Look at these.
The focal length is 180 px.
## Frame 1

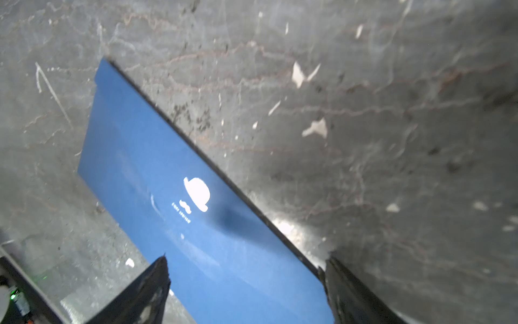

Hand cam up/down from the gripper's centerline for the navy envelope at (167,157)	up
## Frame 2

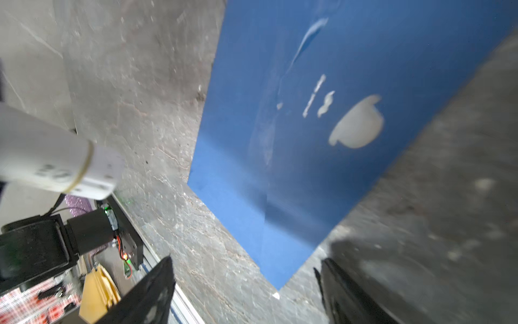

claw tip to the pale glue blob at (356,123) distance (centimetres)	8
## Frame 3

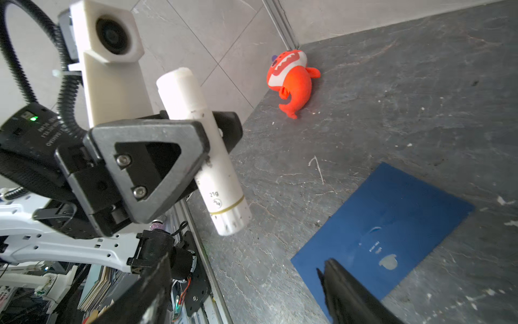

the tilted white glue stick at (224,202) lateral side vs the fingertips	left
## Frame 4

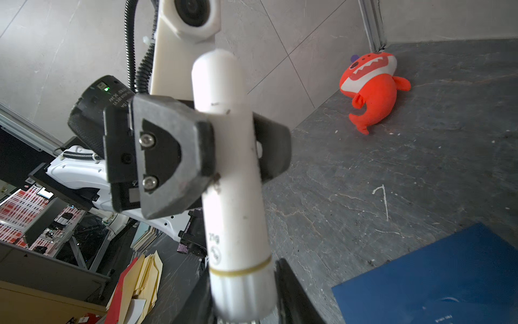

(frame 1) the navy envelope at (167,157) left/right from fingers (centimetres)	left by 5
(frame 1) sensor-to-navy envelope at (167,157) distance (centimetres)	12
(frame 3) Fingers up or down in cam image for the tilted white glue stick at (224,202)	up
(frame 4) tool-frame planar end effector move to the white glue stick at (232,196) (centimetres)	left by 0, up by 5
